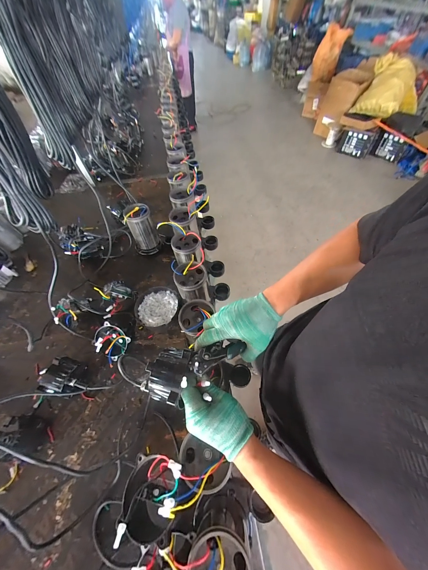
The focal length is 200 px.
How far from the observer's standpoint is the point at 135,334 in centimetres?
65.4

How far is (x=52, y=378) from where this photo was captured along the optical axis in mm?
522

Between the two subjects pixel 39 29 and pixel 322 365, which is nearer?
pixel 322 365

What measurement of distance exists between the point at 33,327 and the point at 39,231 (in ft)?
1.278

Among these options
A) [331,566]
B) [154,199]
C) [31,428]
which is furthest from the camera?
[154,199]

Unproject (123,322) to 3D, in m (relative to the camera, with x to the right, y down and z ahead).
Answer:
(-0.297, 0.125, 0.665)

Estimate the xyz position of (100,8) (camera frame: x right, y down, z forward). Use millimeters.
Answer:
(-617, -1501, 1098)

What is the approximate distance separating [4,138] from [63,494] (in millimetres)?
793

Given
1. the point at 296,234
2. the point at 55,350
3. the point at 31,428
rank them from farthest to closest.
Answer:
1. the point at 296,234
2. the point at 55,350
3. the point at 31,428

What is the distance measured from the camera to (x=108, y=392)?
0.567 metres

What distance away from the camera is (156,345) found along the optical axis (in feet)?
2.081

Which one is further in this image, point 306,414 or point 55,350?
point 55,350

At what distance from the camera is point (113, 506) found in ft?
1.466

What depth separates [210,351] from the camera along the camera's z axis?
0.365 meters

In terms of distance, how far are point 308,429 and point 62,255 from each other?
0.974m

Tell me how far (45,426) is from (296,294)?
706 mm

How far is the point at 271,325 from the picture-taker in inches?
14.16

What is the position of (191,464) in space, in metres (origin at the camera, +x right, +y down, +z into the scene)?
(-0.038, 0.307, 0.345)

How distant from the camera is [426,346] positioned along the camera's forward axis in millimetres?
163

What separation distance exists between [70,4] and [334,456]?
1.474 metres

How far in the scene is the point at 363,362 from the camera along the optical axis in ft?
0.713

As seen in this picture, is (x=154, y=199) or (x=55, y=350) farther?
(x=154, y=199)

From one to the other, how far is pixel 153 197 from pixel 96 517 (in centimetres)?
115.4
